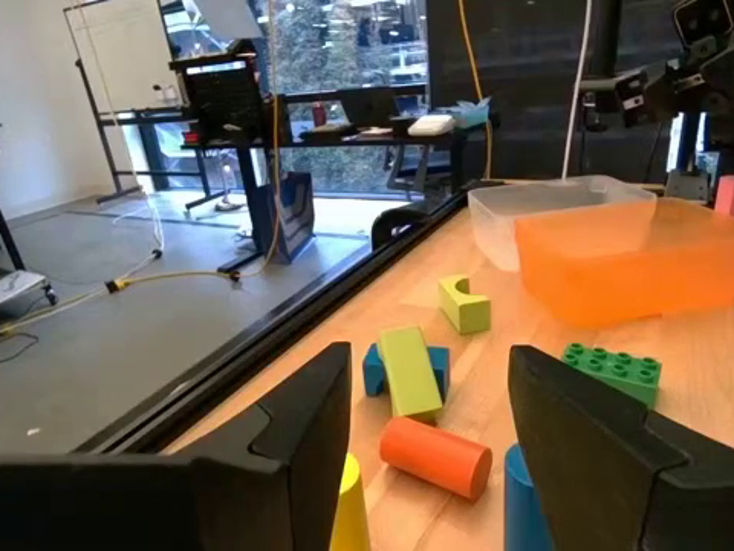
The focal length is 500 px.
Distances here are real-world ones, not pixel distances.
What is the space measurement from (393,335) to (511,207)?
1.190 ft

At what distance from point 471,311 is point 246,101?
211.9cm

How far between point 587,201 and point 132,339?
2.21 meters

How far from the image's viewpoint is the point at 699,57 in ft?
1.59

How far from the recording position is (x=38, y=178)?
407.3cm

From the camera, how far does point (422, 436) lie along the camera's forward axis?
0.939 ft

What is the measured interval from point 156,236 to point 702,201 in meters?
3.67

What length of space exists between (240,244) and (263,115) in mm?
1226

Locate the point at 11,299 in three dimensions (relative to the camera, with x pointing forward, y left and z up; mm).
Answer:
(2735, 1966, -131)

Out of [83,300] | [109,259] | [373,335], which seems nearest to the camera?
[373,335]

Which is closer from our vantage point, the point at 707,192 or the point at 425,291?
the point at 425,291

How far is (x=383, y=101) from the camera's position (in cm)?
229.0

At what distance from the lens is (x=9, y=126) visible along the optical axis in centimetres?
383.9

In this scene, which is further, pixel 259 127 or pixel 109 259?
pixel 109 259

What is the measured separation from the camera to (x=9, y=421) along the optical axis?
1.82m

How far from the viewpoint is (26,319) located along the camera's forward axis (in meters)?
2.63

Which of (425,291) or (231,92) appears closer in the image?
(425,291)

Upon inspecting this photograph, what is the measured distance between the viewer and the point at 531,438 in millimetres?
91

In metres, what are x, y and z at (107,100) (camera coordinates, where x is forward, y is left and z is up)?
(4.090, 2.134, 1.442)

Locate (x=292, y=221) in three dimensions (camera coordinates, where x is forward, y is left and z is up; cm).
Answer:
(309.0, 45.9, 33.6)

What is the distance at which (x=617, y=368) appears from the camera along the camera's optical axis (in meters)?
0.34

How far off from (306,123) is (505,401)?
2.50 meters

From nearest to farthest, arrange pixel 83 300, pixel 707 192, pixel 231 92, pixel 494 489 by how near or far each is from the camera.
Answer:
1. pixel 494 489
2. pixel 707 192
3. pixel 231 92
4. pixel 83 300
